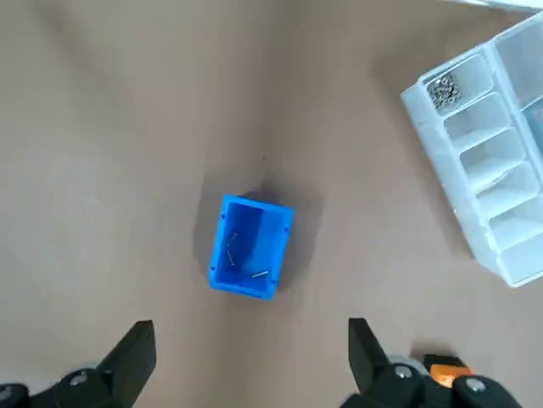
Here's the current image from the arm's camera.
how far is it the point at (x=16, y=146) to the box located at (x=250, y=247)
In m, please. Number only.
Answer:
0.469
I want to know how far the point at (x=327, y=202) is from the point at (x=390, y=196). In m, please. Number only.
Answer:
0.113
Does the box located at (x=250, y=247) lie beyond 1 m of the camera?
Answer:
no
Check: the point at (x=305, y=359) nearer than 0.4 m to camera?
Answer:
no
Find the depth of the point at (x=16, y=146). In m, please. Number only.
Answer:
0.599
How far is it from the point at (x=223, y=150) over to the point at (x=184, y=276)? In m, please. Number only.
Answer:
0.250
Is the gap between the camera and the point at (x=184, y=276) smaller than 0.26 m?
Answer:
no
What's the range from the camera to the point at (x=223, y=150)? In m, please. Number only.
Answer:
0.587
